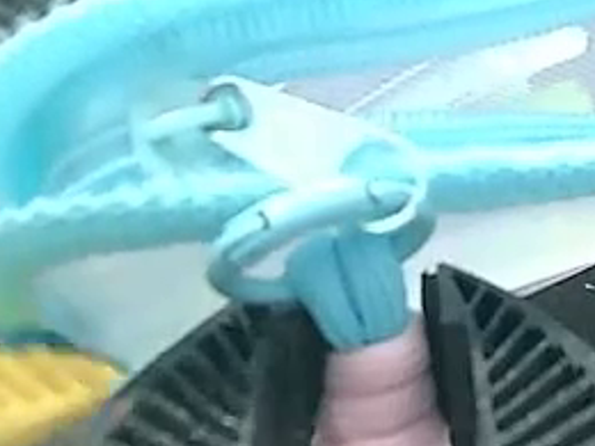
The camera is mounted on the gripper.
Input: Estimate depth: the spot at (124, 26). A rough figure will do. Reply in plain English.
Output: I'd estimate 11 cm.
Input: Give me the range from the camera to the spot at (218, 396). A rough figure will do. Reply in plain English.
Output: About 10 cm from the camera.
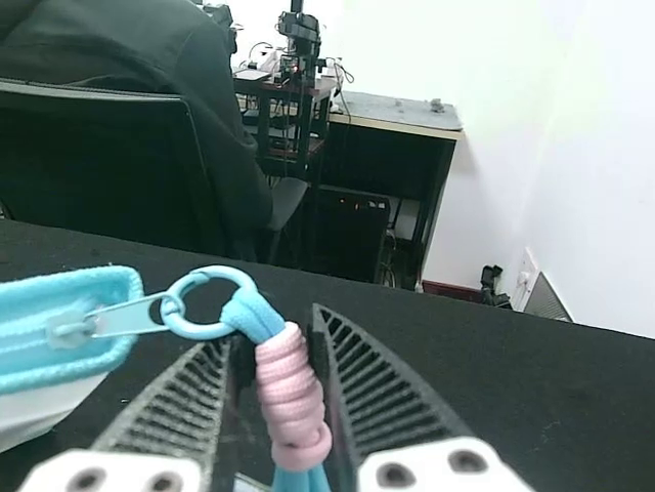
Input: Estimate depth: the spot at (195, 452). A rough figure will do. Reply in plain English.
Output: I'd estimate 8 cm.
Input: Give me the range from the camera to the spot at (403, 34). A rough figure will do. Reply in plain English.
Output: About 148 cm from the camera.
